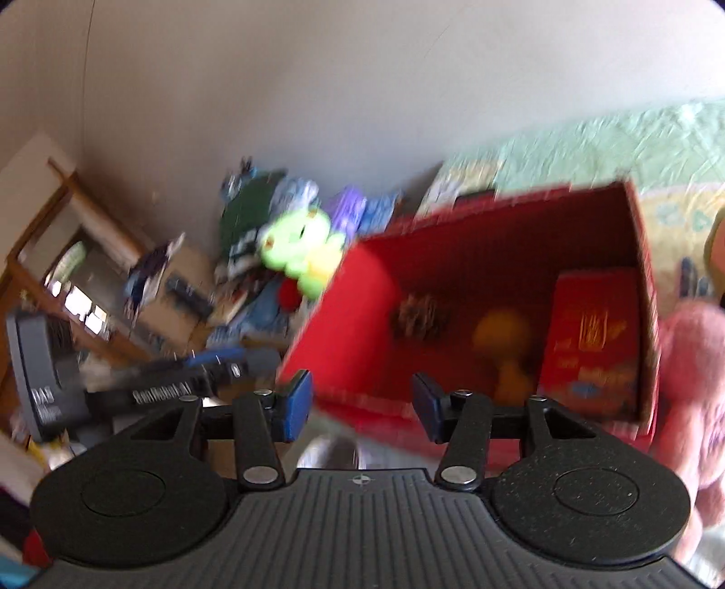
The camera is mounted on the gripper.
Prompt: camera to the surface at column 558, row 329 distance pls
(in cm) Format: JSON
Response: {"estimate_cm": 24.6}

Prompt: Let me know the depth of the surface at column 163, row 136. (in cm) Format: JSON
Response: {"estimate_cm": 103.7}

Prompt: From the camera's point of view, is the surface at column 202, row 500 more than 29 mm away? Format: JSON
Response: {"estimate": true}

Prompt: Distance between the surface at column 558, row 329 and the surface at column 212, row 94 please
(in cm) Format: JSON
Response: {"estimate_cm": 101.9}

